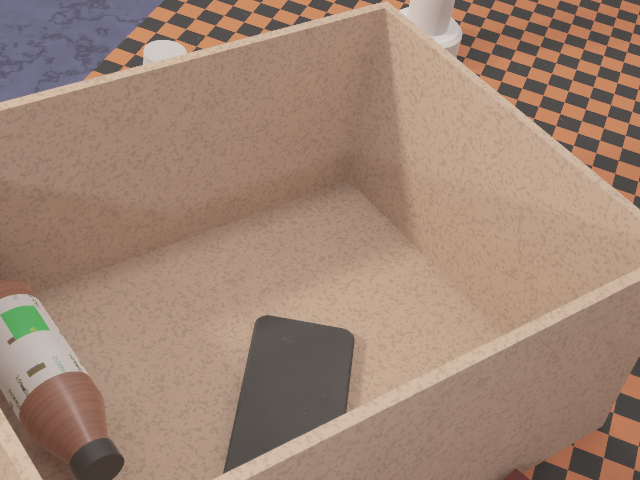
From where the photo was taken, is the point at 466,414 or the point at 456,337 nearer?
the point at 466,414

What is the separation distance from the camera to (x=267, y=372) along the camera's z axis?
736 millimetres

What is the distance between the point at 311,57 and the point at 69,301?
0.246m

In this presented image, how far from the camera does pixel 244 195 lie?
0.839 m

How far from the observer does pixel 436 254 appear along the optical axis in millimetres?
841

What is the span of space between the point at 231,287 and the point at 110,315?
0.301 ft

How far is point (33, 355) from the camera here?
666mm

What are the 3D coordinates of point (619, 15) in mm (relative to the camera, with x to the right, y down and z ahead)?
(328, -246, 1186)

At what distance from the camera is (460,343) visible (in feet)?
2.598

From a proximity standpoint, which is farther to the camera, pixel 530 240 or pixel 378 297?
pixel 378 297

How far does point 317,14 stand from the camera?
1100 mm

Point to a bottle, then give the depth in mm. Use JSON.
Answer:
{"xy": [52, 387], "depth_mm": 651}

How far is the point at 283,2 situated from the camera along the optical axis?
110.7 centimetres

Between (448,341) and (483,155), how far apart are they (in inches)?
5.48

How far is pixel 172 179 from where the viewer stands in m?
0.778

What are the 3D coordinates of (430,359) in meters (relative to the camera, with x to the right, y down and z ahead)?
(0.079, 0.086, 0.776)

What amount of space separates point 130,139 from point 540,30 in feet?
1.863
